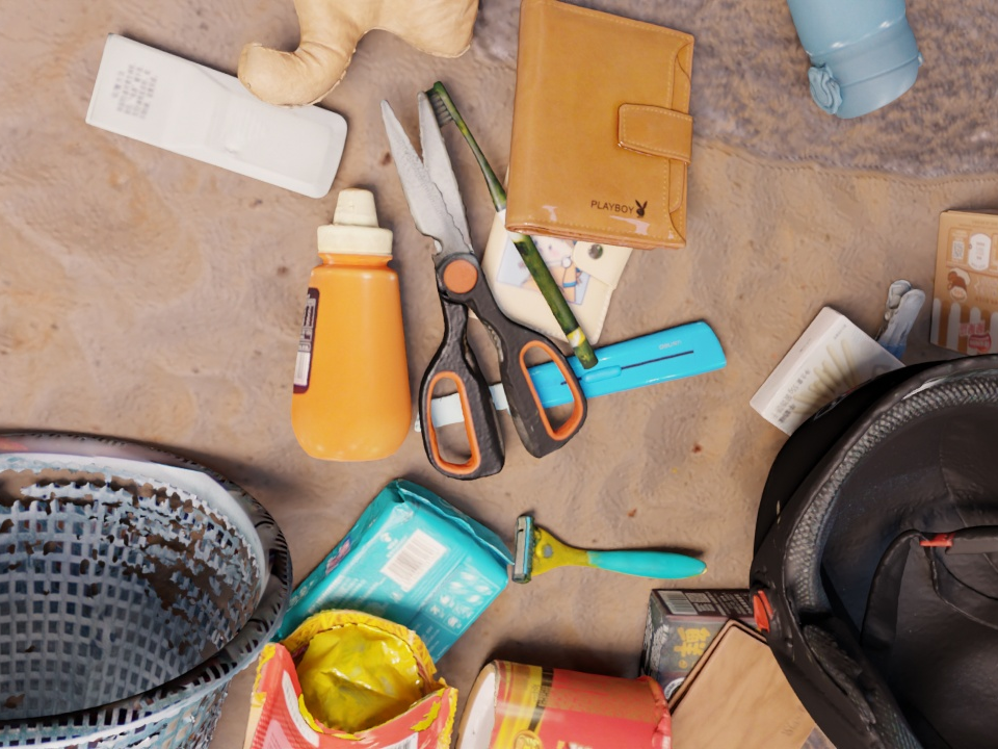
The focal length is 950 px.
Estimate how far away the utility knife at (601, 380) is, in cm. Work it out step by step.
Edges: (430, 413), (719, 343)
Actual size parallel to the image plane ≈ 18.6 cm
Size in the image = √((719 − 430)² + (413 − 343)²) = 297 px
Depth = focal length × actual size / size in the image = 950 × 18.6 / 297 = 59.5 cm
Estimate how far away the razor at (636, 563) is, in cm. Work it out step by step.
Edges: (512, 563), (705, 563)
Actual size parallel to the image plane ≈ 12.7 cm
Size in the image = 705 − 512 = 193 px
Depth = focal length × actual size / size in the image = 950 × 12.7 / 193 = 62.5 cm
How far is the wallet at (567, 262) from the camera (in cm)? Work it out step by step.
Edges: (482, 264), (611, 299)
Actual size parallel to the image plane ≈ 8.0 cm
Size in the image = √((611 − 482)² + (299 − 264)²) = 134 px
Depth = focal length × actual size / size in the image = 950 × 8.0 / 134 = 56.7 cm
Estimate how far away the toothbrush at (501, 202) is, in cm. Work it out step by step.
Edges: (432, 86), (593, 367)
Actual size parallel to the image plane ≈ 18.6 cm
Size in the image = √((593 − 432)² + (367 − 86)²) = 324 px
Depth = focal length × actual size / size in the image = 950 × 18.6 / 324 = 54.5 cm
